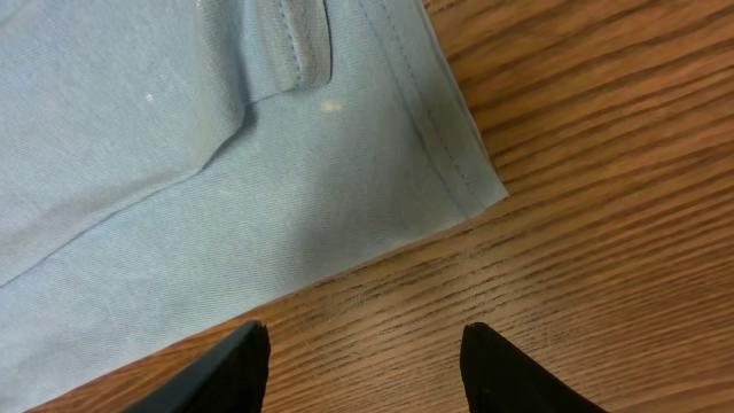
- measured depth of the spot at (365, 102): 123 mm
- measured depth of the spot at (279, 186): 136 mm
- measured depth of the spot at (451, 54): 116 mm
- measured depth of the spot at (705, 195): 125 mm
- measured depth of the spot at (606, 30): 111 mm
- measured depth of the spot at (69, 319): 164 mm
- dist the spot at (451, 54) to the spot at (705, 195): 99 mm
